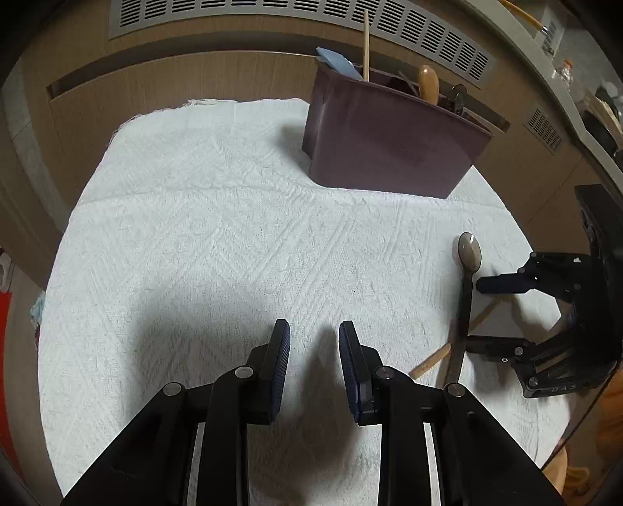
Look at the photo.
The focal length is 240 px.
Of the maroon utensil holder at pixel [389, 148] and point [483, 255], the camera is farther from point [483, 255].
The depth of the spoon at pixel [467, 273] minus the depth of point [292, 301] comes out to 0.05 m.
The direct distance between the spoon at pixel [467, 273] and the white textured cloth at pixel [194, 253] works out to 0.23 m.
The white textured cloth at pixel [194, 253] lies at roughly 0.14 m from the camera.
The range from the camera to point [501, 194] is 0.52 m.
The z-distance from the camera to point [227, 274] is 0.14 m.
